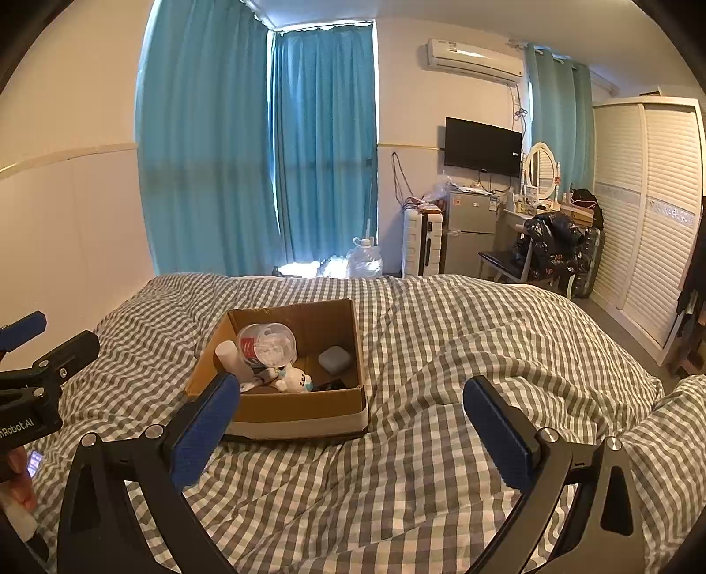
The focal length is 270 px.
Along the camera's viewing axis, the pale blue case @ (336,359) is forty-four centimetres out.
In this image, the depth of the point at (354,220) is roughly two hundred forty-four centimetres.
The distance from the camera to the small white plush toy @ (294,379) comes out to thirty-six centimetres.
